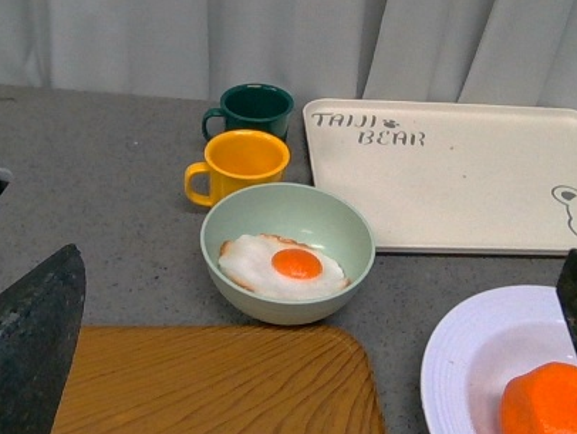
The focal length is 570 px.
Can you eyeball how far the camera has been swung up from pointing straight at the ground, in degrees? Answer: ~51 deg
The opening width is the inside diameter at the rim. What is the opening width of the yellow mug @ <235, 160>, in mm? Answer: ~68 mm
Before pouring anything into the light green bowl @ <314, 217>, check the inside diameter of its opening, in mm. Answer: ~126 mm
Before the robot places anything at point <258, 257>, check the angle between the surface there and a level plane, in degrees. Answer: ~6 deg
